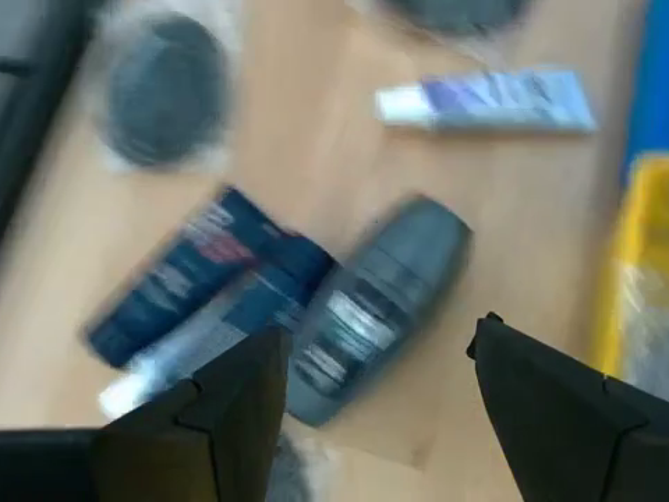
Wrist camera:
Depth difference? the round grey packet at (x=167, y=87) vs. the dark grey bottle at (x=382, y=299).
approx. 7.9cm
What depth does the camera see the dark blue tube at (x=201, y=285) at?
approx. 21.8cm
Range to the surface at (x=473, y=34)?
approx. 24.2cm
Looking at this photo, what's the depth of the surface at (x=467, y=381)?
approx. 20.1cm
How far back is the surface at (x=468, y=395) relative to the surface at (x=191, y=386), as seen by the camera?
approx. 12.9cm
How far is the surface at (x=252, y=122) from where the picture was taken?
approx. 25.3cm
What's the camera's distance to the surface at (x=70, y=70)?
approx. 27.3cm
